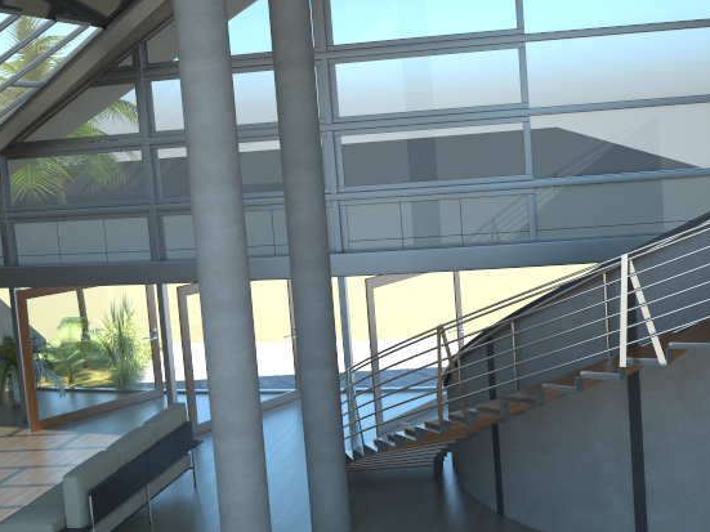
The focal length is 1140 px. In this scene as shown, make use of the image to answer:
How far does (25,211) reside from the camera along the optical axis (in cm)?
1593

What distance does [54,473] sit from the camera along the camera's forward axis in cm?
1372

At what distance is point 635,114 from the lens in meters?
13.8

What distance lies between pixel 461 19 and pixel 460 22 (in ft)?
0.11

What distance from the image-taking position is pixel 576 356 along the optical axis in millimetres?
9864

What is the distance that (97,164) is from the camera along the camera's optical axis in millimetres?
15459

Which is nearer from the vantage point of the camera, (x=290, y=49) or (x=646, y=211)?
(x=290, y=49)

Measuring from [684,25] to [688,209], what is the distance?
2212 millimetres

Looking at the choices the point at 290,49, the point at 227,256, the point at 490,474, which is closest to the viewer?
the point at 227,256

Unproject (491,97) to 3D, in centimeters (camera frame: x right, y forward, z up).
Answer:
(168, 1398, 207)

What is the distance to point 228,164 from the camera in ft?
27.0

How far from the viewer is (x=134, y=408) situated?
16770 millimetres

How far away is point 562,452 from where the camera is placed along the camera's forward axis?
33.3 ft

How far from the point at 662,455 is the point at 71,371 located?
31.1ft

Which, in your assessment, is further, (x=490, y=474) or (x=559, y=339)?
(x=490, y=474)

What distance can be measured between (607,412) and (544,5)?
5.97 metres

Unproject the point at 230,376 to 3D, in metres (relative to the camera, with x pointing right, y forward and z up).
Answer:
(-0.91, 8.35, -0.81)

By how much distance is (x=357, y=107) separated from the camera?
564 inches

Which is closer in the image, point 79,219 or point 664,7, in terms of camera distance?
point 664,7

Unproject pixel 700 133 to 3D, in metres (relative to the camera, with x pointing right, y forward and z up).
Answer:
(4.18, 13.76, 1.61)

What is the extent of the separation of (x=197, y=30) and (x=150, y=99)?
7.19 m

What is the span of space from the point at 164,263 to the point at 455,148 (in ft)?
13.4

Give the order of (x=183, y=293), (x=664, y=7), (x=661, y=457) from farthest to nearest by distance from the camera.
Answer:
1. (x=183, y=293)
2. (x=664, y=7)
3. (x=661, y=457)
